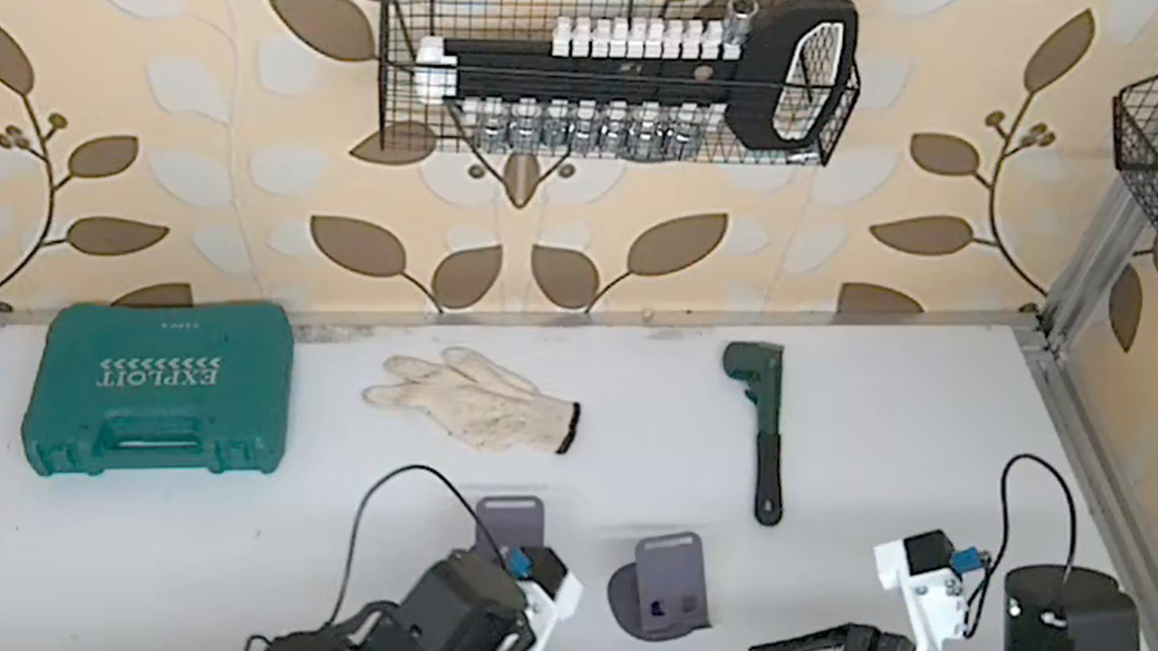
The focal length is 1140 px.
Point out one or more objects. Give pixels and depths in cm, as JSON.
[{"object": "socket bit set holder", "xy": [758, 74], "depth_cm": 84.5}, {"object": "green black handled tool", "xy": [761, 370], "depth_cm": 116.5}, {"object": "green plastic tool case", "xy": [116, 385], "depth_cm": 111.3}]
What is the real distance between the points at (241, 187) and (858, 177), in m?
0.610
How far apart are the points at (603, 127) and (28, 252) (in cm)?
65.1
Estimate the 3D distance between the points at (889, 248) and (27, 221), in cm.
89.5
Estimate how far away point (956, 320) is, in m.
1.246
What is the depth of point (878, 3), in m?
0.973
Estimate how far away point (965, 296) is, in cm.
123.8
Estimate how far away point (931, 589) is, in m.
0.737
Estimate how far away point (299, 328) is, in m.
1.217
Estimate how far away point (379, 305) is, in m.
1.251
